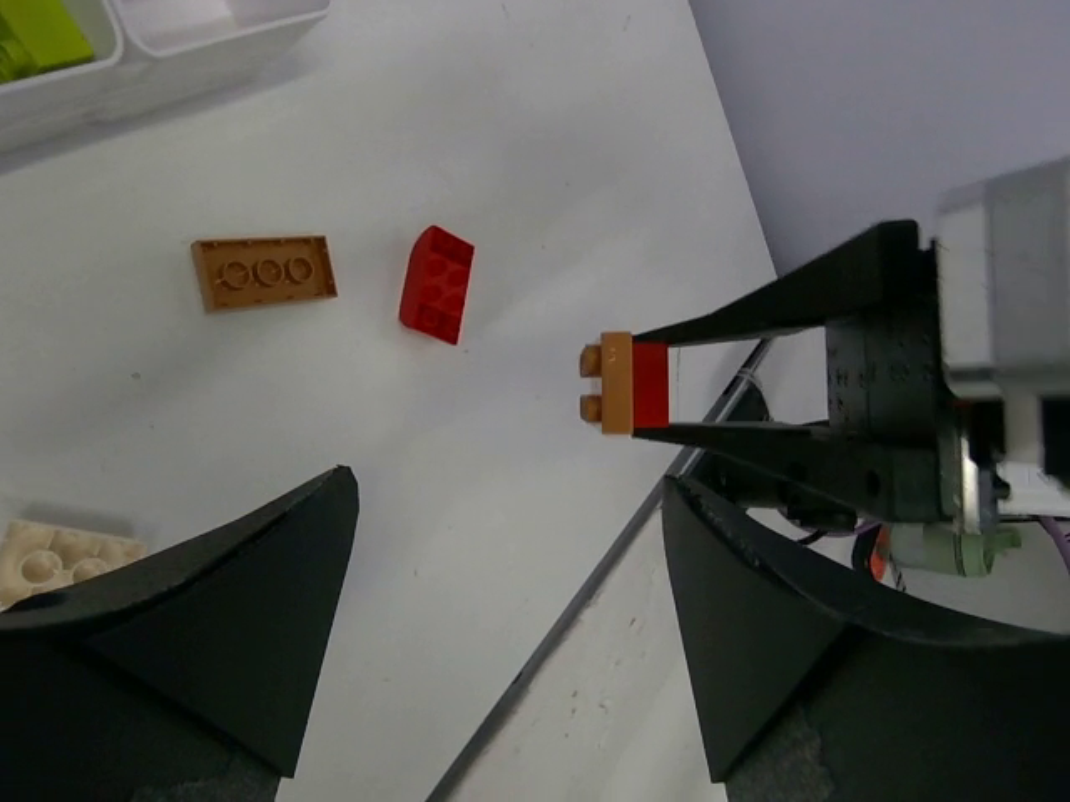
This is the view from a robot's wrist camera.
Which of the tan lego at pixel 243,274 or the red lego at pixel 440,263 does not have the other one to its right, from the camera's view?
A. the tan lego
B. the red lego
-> B
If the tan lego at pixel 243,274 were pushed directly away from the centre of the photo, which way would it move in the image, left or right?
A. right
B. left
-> B
